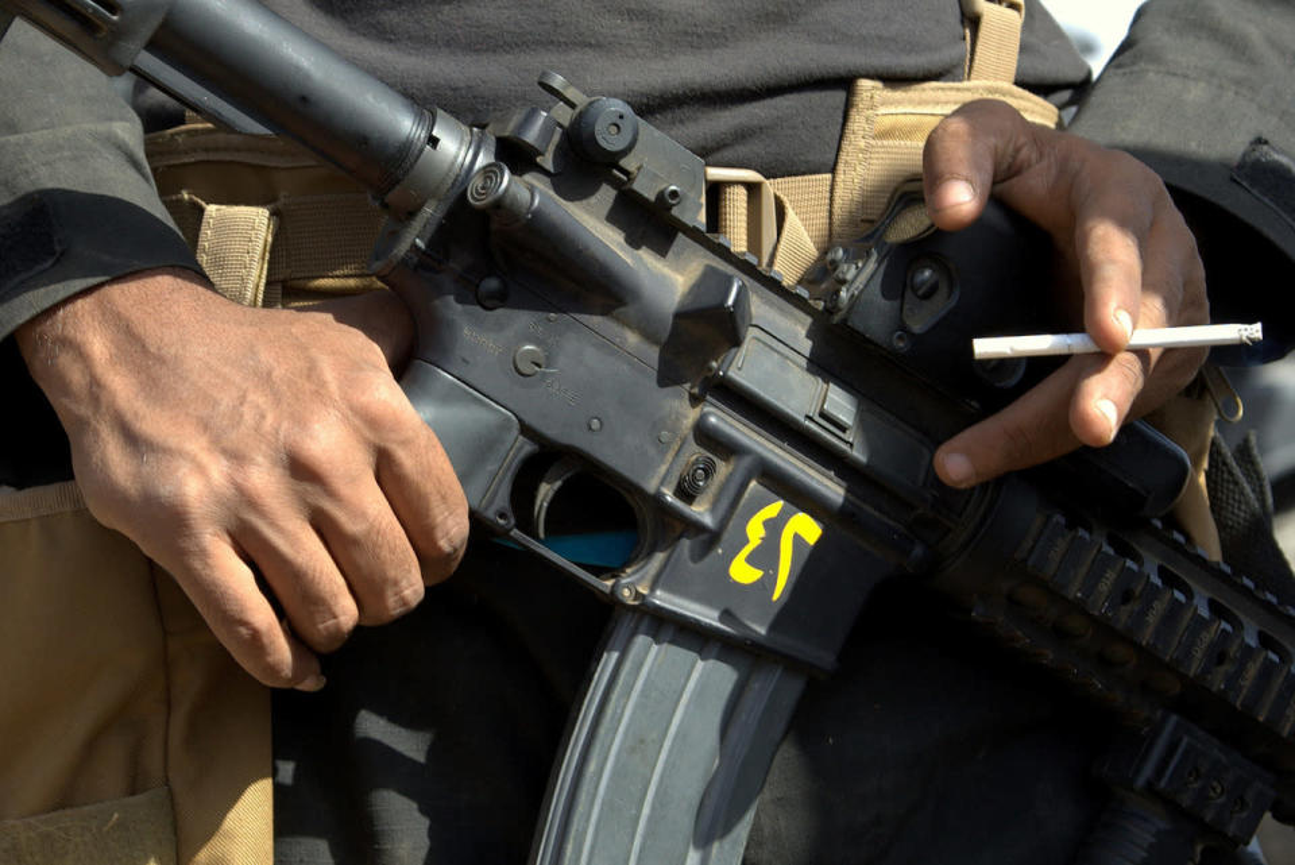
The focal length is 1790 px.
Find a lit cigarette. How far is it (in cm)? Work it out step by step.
Position in the image: (1136, 342)
Edge pixels: (971, 347), (1263, 333)
Span in pixels = sqrt((1263 - 971)**2 + (347 - 333)**2) = 292 px
Physical span ~ 8.3 cm
Depth = focal length * physical span / span in pixels = 1790 * 8.3 / 292 = 50.9 cm
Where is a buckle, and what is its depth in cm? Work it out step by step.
Position in the image: (753, 215)
Edge pixels: (734, 169), (772, 262)
Span in pixels = sqrt((772 - 734)**2 + (262 - 169)**2) = 100 px
Physical span ~ 3.2 cm
Depth = focal length * physical span / span in pixels = 1790 * 3.2 / 100 = 57.3 cm
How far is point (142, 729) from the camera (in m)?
0.536
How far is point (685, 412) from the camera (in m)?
0.543
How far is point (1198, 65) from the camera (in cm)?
66.4
